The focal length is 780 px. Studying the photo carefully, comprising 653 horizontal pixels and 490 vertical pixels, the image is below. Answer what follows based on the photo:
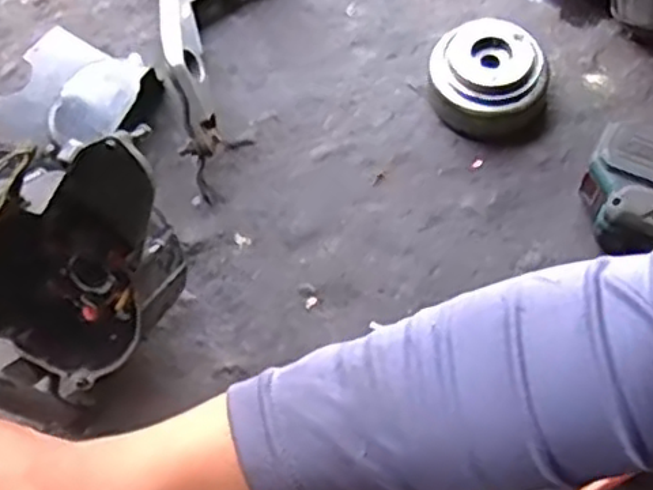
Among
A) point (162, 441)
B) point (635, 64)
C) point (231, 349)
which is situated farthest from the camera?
point (635, 64)

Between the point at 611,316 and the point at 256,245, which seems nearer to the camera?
the point at 611,316

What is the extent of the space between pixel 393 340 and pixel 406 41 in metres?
0.544

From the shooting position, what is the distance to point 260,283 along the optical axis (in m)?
0.676

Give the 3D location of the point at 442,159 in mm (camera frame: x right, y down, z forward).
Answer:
(107, -78, 704)

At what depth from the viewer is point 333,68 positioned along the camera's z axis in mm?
759

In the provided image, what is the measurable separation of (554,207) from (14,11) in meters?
0.584

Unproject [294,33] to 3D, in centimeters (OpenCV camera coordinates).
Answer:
(-3.0, -21.5, 79.0)

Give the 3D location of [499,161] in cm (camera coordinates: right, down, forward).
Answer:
(16.1, -7.8, 70.8)

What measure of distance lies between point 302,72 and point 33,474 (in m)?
0.542

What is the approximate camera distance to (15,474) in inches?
11.46

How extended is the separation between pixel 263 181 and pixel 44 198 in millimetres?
217

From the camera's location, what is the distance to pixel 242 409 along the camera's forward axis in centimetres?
29.0

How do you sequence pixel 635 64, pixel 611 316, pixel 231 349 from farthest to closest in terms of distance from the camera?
pixel 635 64 → pixel 231 349 → pixel 611 316

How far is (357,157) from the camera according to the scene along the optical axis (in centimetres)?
71.1

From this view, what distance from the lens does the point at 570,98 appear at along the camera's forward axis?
0.722 metres

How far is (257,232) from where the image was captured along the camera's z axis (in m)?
0.698

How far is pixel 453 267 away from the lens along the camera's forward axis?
673 millimetres

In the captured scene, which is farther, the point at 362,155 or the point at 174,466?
the point at 362,155

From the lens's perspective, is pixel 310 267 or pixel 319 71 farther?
pixel 319 71

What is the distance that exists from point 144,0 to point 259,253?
317 millimetres

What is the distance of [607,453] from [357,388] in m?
0.092

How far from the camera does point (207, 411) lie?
29.9 centimetres
